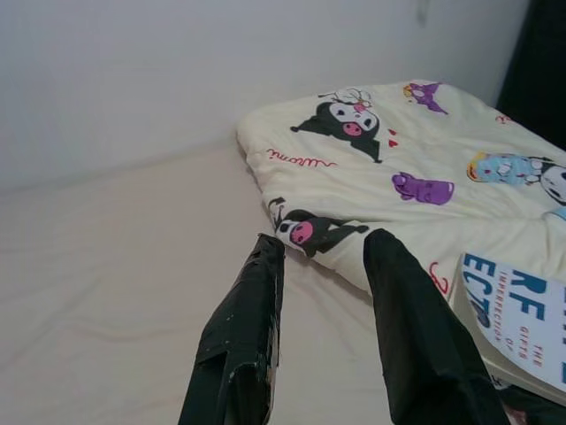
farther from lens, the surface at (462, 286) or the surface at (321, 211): The surface at (321, 211).
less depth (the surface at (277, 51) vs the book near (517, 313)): The book near (517, 313).
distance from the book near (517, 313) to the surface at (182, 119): 79 cm.
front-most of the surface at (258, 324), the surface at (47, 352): The surface at (258, 324).
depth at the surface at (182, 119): 89 cm.
